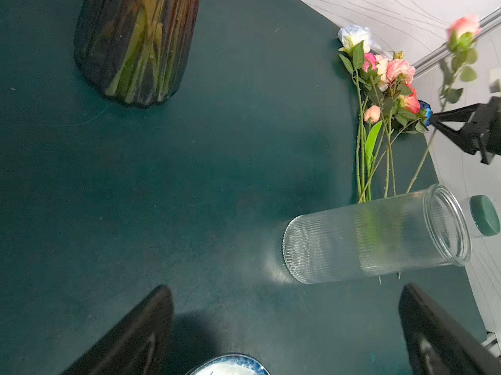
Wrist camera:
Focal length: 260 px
Shift needed to aim at the blue-and-white bowl at (232, 373), excluding any forward motion? Answer in a sentence.
Depth aside, aligning with the blue-and-white bowl at (232, 373) needs a move of 0.049 metres left and 0.182 metres down.
How much further along its pointing direction must the tool tip go to reach the level of the dark vase at (135, 26)? Answer in a sentence.
The gripper's remaining advance to be level with the dark vase at (135, 26) is 0.177 metres.
Suppose you drive the end effector forward by 0.03 metres. Would you still come up short of the blue-and-white bowl at (232, 373)? Answer yes or no.
yes
If I wanted my jaws lined up with the dark vase at (135, 26), how far would I slide sideways? Answer in a sentence.
The side-to-side move that centers the gripper on the dark vase at (135, 26) is 0.127 metres left.
